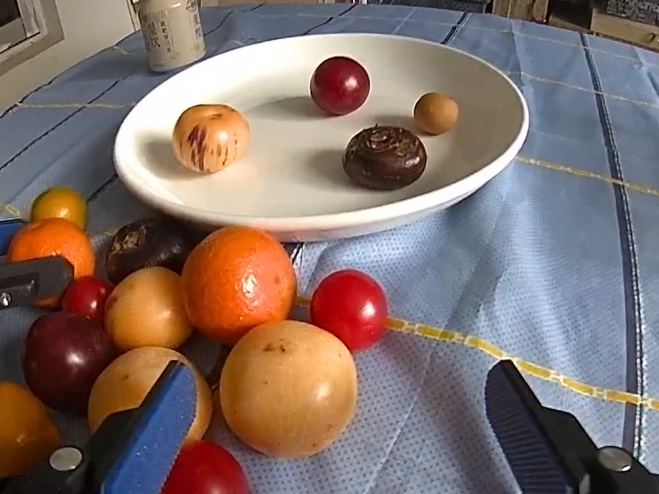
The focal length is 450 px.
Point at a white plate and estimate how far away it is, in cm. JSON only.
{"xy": [291, 189], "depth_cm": 24.9}
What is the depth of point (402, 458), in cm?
14.1
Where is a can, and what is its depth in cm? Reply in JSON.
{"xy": [168, 12], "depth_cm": 39.6}
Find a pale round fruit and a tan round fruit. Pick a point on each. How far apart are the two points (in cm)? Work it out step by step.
Pale round fruit: pixel (287, 382), depth ~ 12.8 cm
Tan round fruit: pixel (123, 385), depth ~ 13.3 cm
Gap in the image plane ~ 5.7 cm
Depth gap = 13.3 - 12.8 = 0.5 cm
Straight-line distance = sqrt(gap in the image plane**2 + depth gap**2) = sqrt(5.7**2 + 0.5**2) = 5.7 cm
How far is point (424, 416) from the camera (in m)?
0.152
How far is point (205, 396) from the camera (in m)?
0.149
